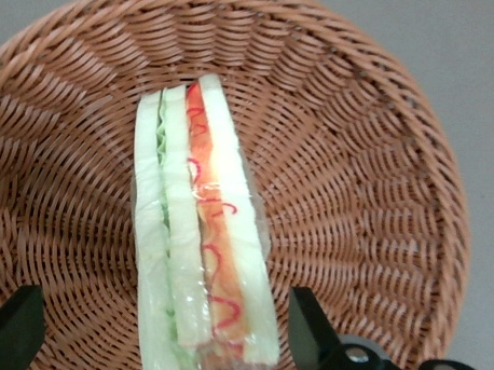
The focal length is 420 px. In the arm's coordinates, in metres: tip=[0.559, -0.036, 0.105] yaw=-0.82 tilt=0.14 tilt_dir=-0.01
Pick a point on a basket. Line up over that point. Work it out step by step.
Basket: at (14, 165)
Where the gripper would land: (169, 293)
Offset right in the image ≈ -0.085 m
Offset up in the image ≈ 0.047 m
Image right, in the arm's axes = (cos(yaw), sin(yaw)) = (cos(-0.82), sin(-0.82)) = (0.682, -0.731)
Image up, in the arm's axes = (-sin(yaw), cos(yaw)) = (0.731, 0.682)
Move = offset right · image right + offset up · image up = -0.085 · (0.682, -0.731) + 0.047 · (0.731, 0.682) = (-0.024, 0.094) m
New position = tip + move = (0.559, -0.036) + (-0.024, 0.094) = (0.535, 0.058) m
Length of the move = √((-0.024)² + 0.094²) = 0.097 m
Lined up before moving (within 0.02 m)? 0.097 ≥ 0.02, so no
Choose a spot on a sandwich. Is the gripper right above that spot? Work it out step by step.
Sandwich: at (197, 241)
Where the gripper would land: (169, 293)
Offset right in the image ≈ 0.012 m
Offset up in the image ≈ 0.020 m
Image right, in the arm's axes = (cos(yaw), sin(yaw)) = (cos(-0.82), sin(-0.82)) = (0.682, -0.731)
Image up, in the arm's axes = (-sin(yaw), cos(yaw)) = (0.731, 0.682)
Move = offset right · image right + offset up · image up = 0.012 · (0.682, -0.731) + 0.020 · (0.731, 0.682) = (0.023, 0.005) m
New position = tip + move = (0.559, -0.036) + (0.023, 0.005) = (0.582, -0.031) m
Length of the move = √(0.023² + 0.005²) = 0.024 m
Lined up (within 0.02 m)? 0.024 ≥ 0.02, so no
